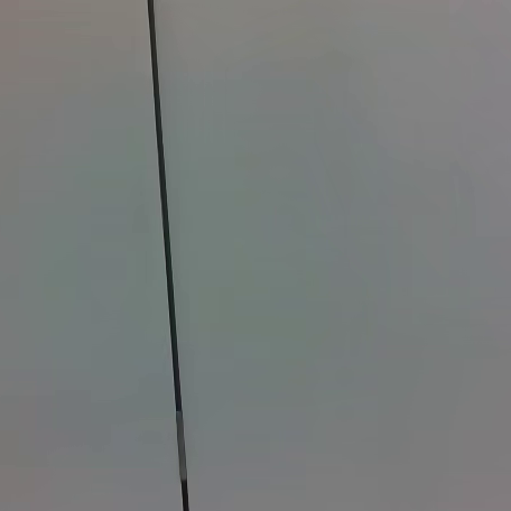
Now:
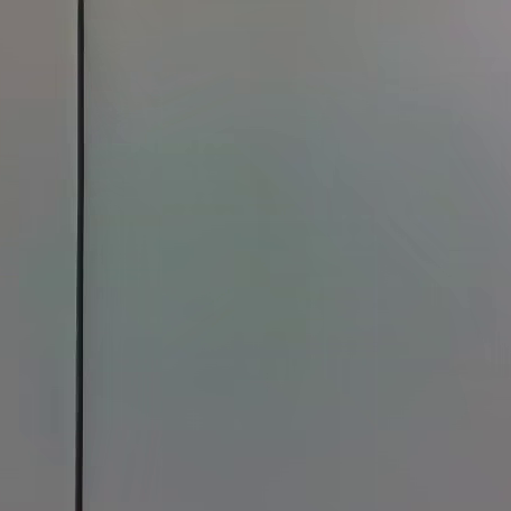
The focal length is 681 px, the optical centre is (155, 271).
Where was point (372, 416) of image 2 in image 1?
[420, 206]
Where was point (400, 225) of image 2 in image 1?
[447, 37]
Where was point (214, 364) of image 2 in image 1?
[282, 171]
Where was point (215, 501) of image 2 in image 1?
[287, 282]
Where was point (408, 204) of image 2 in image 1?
[455, 16]
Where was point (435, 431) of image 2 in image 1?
[474, 216]
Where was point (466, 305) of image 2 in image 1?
[505, 105]
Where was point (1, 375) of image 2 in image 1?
[105, 190]
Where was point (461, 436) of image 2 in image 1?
[497, 219]
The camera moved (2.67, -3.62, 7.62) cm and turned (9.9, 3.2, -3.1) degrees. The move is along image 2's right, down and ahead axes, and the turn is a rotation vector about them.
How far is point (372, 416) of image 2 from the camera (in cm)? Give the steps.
Same point in image 1: (420, 206)
Lens distortion: small
Without the rotation = (420, 206) rotated by (-9.9, -3.2, 3.1) degrees = (377, 337)
Parallax in y = 337 - 416 = -79 px
Pixels from centre = 337 - 271 = 66 px
Depth = (focal length * move down - pixels from centre * move ahead) / parallax = (681 * (-3.62) - 66 * 7.62) / (-79) = (-2465.22 - 502.92) / (-79) = -2968.14 / (-79) = 37.6 cm
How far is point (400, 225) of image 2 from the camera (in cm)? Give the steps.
Same point in image 1: (447, 37)
Lens distortion: small
Without the rotation = (447, 37) rotated by (-9.9, -3.2, 3.1) degrees = (401, 180)
Parallax in y = 180 - 225 = -45 px
Pixels from centre = 180 - 271 = -91 px
Depth = (focal length * move down - pixels from centre * move ahead) / parallax = (681 * (-3.62) - (-91) * 7.62) / (-45) = (-2465.22 - (-693.42)) / (-45) = -1771.8 / (-45) = 39.4 cm
